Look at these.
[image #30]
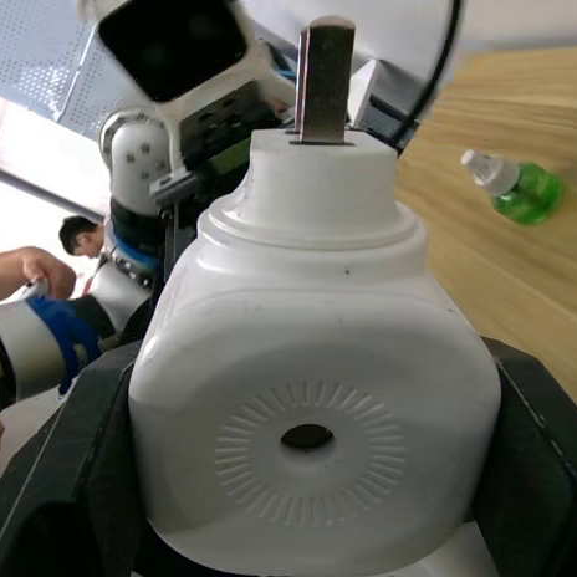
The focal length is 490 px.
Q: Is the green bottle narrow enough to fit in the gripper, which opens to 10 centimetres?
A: yes
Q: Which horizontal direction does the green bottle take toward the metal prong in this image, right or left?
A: left
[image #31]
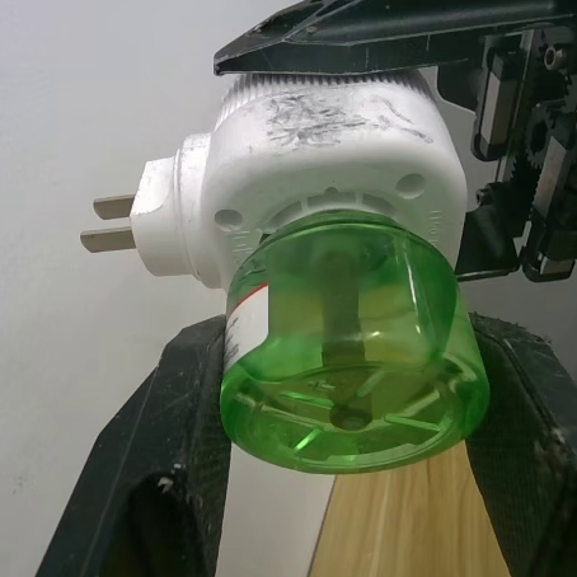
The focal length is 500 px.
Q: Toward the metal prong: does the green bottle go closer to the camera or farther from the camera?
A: farther
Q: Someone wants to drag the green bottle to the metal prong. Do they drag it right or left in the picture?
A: left
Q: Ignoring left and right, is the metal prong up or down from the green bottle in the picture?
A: up
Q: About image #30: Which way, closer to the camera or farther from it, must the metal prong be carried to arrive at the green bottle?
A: farther
